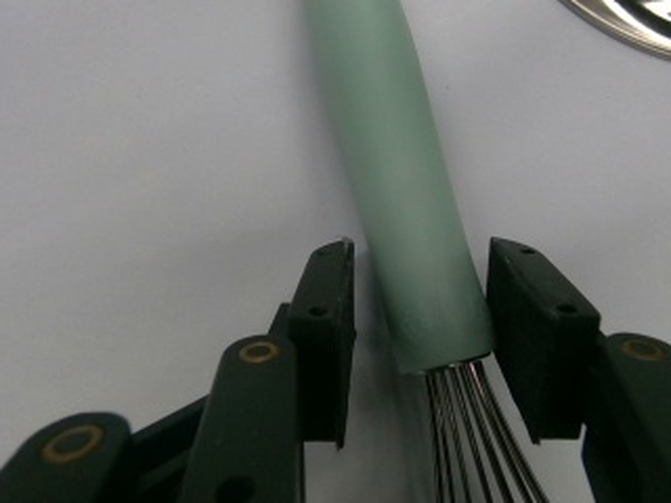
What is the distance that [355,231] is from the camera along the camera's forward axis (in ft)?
0.390

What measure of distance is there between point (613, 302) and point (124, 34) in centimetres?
15.0

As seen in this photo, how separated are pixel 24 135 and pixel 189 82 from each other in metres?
0.044

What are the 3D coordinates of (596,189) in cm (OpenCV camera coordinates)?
(7.2, -1.7, 12.0)

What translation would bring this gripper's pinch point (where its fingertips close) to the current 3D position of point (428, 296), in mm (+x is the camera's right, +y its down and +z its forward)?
(-1, 1, -27)

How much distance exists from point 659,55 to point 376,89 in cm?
9.8

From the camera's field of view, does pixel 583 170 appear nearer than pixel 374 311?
No

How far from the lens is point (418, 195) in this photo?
86 millimetres

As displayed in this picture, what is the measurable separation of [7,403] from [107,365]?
0.024 meters

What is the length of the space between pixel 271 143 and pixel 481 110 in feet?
0.191

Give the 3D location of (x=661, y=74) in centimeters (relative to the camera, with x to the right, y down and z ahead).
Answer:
(9.5, -5.2, 12.4)

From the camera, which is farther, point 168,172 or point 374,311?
point 168,172

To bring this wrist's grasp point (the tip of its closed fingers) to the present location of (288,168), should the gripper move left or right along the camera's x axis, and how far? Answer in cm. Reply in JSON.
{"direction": "left", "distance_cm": 3.1}

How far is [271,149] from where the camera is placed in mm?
122

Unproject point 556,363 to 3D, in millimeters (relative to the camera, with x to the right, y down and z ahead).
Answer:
(35, 18, 68)

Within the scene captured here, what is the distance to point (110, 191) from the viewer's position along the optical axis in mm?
121

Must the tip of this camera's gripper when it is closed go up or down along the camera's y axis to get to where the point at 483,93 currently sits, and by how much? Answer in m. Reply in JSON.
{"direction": "up", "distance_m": 0.052}

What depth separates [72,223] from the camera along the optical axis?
0.393 ft

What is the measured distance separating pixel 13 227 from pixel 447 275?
0.108 meters

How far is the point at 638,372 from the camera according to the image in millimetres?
60

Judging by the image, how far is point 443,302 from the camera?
8.5cm

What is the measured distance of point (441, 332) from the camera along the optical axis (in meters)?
0.085

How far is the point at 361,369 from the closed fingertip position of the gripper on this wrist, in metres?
0.025

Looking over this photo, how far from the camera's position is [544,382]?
7.0 centimetres
